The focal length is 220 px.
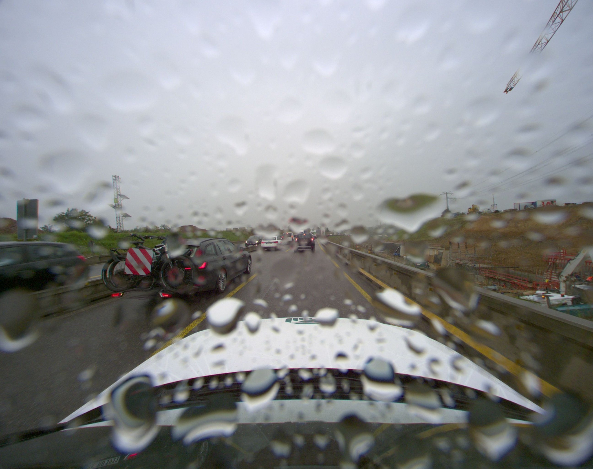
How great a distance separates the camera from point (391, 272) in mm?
5426

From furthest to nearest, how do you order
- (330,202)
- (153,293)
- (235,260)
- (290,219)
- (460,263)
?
(330,202) > (460,263) > (290,219) > (235,260) > (153,293)

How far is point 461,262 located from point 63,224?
196 feet

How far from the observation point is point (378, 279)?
21.4ft

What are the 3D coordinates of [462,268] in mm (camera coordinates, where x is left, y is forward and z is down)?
(-38132, 52126, 8276)

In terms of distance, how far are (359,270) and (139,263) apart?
6719 millimetres

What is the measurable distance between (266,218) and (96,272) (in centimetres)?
1657

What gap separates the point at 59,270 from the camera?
3.55 m

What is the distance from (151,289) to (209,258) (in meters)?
1.19

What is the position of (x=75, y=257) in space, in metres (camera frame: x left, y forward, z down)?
(3.73, 3.67, 0.41)

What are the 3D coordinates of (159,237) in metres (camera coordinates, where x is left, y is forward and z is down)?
(2.66, 4.16, 0.07)

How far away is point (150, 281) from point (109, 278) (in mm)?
602

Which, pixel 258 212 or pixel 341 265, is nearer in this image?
pixel 341 265

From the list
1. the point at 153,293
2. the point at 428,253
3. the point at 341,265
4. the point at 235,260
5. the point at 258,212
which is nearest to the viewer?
the point at 153,293

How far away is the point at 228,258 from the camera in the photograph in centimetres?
629

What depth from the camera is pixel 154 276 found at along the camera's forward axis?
4.08 meters

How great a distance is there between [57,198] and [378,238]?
7152mm

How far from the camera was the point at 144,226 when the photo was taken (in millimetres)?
4054

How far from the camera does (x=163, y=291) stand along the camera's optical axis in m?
4.11

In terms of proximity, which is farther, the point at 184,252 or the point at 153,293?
the point at 184,252

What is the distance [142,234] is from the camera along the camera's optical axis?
4050 mm

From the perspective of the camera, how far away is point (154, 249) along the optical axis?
13.5 feet

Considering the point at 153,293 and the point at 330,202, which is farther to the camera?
the point at 330,202
